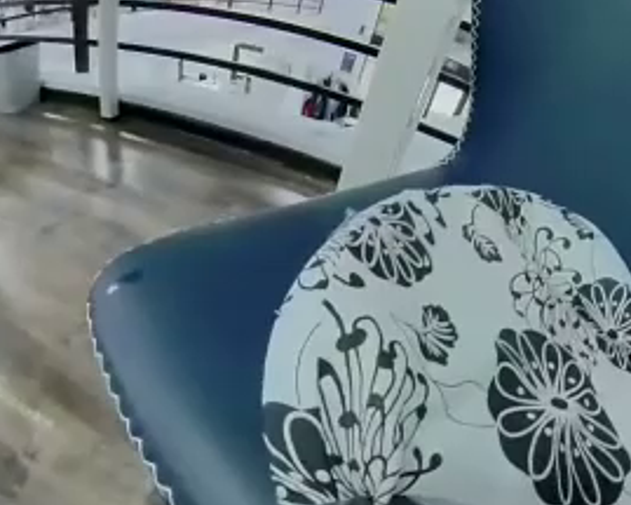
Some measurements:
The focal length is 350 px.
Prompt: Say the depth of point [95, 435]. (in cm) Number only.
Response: 47.2

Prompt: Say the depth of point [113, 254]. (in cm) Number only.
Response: 79.1

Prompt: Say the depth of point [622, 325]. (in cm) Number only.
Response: 18.0

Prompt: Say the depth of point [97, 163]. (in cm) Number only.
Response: 108.9

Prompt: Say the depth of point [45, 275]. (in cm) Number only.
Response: 70.1

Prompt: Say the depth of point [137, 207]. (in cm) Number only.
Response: 94.5

